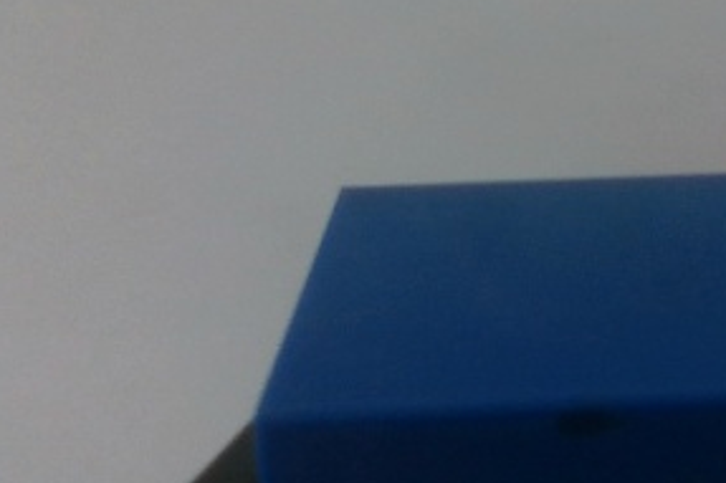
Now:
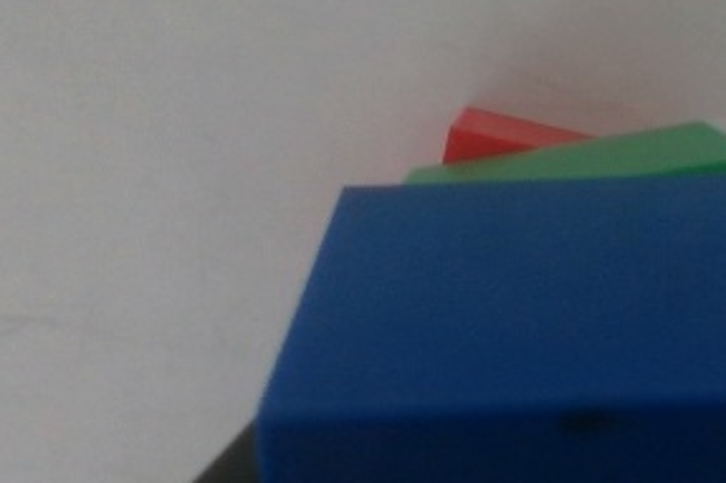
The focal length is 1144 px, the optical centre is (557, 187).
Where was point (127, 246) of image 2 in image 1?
hidden
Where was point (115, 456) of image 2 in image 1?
hidden
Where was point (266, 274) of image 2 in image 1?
hidden
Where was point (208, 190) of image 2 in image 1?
hidden
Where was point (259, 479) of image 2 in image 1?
on the gripper
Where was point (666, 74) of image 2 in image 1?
out of view
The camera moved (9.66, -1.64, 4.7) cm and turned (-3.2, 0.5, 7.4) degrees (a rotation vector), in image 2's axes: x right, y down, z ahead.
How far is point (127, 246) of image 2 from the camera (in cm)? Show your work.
Same point in image 1: hidden, so can't triangulate
Depth ≈ 24.5 cm
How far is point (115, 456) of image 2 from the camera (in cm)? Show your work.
Same point in image 1: hidden, so can't triangulate
Depth ≈ 25.0 cm
